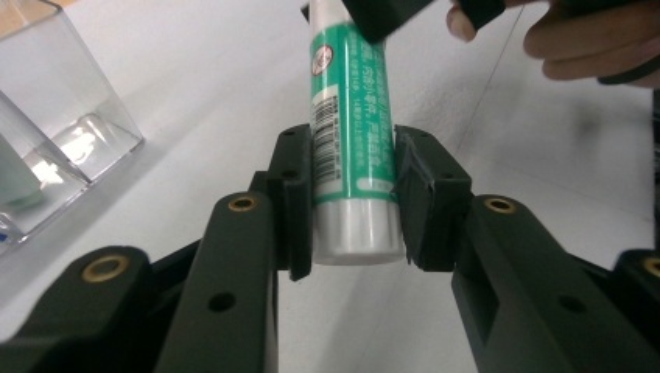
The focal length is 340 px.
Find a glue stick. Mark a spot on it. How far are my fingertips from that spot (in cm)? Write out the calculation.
Where the fingertips would meet: at (344, 171), depth ≈ 10.8 cm
Glue stick: at (355, 207), depth ≈ 7.9 cm
Ahead = object depth - fingertip depth = 7.9 - 10.8 = -2.9 cm
Right of the fingertips ≈ 0.1 cm
Down from the fingertips ≈ 1.0 cm
Distance = √(ahead² + right² + down²) = √((-2.9)² + 0.1² + 1.0²) = 3.1 cm
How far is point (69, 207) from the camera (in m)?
0.19
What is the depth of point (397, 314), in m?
0.15
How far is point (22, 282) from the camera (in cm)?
16.5
